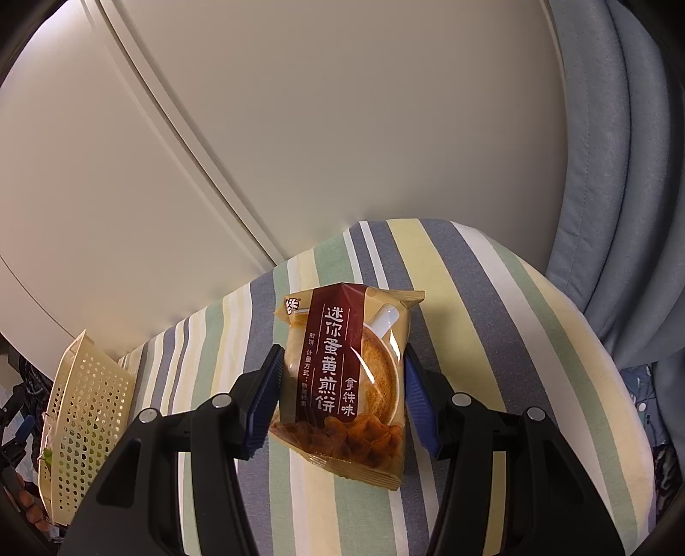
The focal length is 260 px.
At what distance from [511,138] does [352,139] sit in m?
0.185

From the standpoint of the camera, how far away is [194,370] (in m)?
0.248

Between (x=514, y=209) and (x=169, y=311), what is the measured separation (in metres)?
0.487

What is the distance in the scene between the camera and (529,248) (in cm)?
33.2

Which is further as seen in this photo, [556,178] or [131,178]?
[556,178]

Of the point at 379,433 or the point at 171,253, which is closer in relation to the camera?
the point at 379,433

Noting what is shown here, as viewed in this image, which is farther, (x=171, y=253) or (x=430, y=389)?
(x=171, y=253)

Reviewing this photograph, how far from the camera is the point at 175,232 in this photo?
0.243 metres

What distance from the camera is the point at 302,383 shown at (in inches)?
4.24

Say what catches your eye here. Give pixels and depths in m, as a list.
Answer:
- striped cushion (492, 299): 0.162 m

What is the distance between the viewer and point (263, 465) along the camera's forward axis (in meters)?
0.151

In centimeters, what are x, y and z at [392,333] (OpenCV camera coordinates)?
(2.3, 2.3, 11.9)

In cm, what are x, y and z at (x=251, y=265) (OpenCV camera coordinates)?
(-10.3, -2.1, 28.9)

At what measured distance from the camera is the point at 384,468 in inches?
3.33

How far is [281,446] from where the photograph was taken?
15.7 centimetres

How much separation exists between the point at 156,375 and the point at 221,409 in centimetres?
30.4

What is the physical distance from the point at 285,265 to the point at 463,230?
0.610 feet

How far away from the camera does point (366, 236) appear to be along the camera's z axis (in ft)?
0.855
